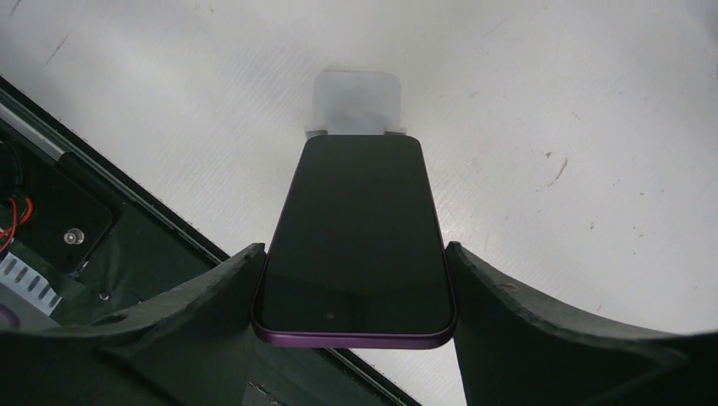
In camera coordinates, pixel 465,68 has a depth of 0.284 meters.
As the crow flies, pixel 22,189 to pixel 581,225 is 0.456 meters.
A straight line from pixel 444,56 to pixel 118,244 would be 0.308 meters long.
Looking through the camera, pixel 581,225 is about 0.302 meters away.
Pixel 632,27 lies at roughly 0.280 meters from the camera.
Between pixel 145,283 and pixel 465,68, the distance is 0.319 meters.
